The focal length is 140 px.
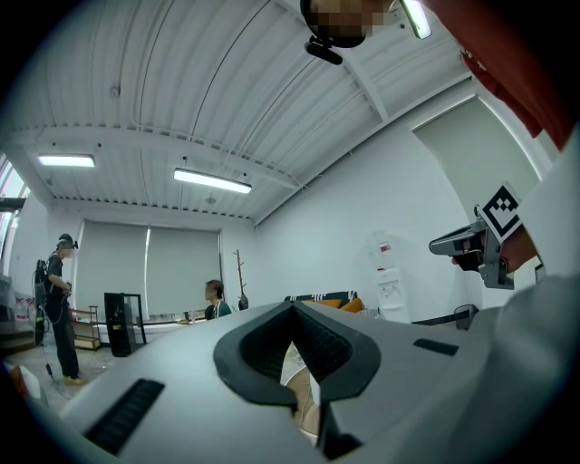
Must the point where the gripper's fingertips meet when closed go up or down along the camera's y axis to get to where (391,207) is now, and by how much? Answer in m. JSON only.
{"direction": "up", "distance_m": 0.387}

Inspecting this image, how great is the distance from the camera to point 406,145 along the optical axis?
4.306 feet

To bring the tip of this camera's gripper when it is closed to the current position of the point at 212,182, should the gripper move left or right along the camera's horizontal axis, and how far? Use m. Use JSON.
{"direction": "left", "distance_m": 1.133}

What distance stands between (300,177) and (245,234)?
6.750ft

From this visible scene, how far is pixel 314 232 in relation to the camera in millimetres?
2450

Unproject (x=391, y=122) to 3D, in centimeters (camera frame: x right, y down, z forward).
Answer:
(148.7, -162.4, 141.5)

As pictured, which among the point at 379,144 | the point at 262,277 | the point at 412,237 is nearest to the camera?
the point at 412,237

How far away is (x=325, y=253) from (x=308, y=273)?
0.54 m

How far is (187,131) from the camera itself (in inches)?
50.01

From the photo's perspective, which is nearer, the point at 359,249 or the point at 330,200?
the point at 359,249

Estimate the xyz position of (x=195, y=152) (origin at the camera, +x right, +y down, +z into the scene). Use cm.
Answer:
(-123.7, -104.8, 143.0)

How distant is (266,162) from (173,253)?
8.976 ft

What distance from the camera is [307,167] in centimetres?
240.5

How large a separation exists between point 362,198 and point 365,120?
1.23m

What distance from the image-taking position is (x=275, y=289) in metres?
3.16

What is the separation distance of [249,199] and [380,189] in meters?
2.65

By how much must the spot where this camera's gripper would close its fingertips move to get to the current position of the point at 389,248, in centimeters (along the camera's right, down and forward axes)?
(110.8, 12.8, 123.2)

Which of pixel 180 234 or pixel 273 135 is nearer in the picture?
pixel 273 135

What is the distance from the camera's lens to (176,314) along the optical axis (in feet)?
6.80

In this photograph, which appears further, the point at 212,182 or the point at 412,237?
the point at 212,182

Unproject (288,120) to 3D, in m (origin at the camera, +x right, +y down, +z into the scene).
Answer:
(-0.019, -1.500, 1.536)

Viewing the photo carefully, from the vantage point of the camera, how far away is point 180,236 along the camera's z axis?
8.713 feet

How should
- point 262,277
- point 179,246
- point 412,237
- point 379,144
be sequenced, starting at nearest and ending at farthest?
point 412,237 < point 379,144 < point 179,246 < point 262,277

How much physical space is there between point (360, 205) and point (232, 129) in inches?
80.90

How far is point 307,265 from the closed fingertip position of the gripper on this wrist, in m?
2.50

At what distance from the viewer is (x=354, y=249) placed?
1892 mm

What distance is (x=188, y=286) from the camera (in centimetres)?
248.9
